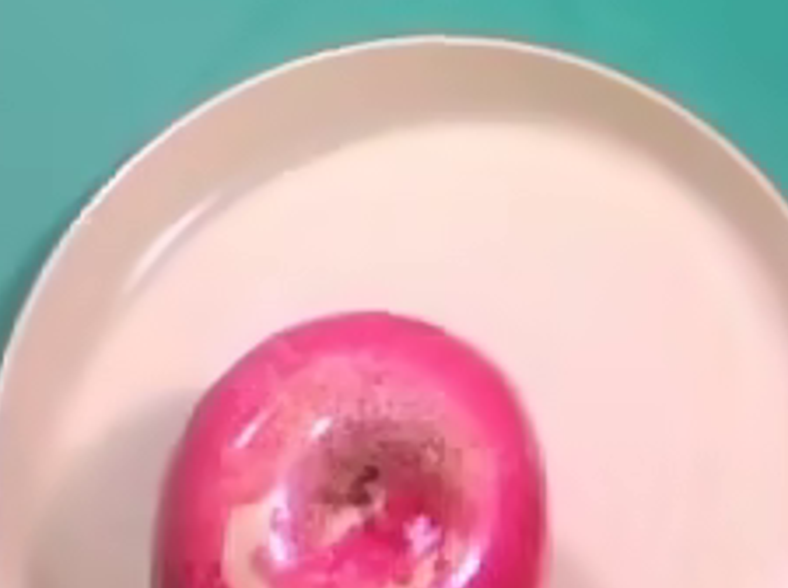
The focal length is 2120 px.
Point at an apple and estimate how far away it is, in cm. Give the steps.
Pixel: (355, 526)
Opposite edges: (155, 537), (548, 537)
Apparent size = 548 - 155 = 393 px
Physical size ≈ 5.6 cm
Distance = focal length × physical size / apparent size = 2120 × 5.6 / 393 = 30.2 cm
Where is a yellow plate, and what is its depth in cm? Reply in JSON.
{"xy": [663, 260], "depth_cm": 38.1}
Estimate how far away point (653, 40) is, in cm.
40.7
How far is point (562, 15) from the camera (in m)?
0.41
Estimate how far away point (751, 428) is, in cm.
36.9
